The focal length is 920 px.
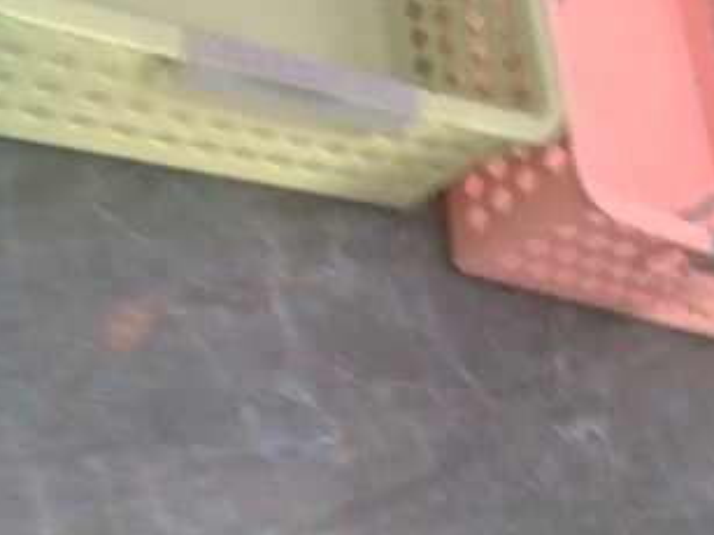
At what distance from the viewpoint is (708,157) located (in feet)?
1.720

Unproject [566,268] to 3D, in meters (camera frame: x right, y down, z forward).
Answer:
(0.085, 0.001, 0.385)

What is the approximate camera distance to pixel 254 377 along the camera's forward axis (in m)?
0.318

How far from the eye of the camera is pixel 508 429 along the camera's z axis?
373mm

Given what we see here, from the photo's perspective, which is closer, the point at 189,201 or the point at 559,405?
the point at 189,201

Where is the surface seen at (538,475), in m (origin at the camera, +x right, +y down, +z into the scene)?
(0.072, 0.084, 0.371)

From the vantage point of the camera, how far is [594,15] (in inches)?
20.52

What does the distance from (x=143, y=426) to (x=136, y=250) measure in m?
0.063

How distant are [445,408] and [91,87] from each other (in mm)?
180

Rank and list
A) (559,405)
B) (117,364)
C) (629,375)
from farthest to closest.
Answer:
(629,375) → (559,405) → (117,364)

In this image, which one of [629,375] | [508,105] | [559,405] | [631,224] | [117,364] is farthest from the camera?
[629,375]

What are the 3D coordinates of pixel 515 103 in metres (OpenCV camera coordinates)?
(0.057, -0.060, 0.348)

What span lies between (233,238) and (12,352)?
0.311 ft

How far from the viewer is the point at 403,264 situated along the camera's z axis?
1.239 feet

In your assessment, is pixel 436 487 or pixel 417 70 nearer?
pixel 436 487

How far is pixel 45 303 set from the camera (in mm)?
287

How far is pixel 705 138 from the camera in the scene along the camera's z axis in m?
0.530

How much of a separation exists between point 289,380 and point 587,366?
0.152 metres

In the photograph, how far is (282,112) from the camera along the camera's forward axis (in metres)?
0.296

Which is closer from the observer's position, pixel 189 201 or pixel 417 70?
pixel 189 201

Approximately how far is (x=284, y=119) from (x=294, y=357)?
86 millimetres

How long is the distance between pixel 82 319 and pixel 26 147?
0.209 ft

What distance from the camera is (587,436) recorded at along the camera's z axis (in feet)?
1.296
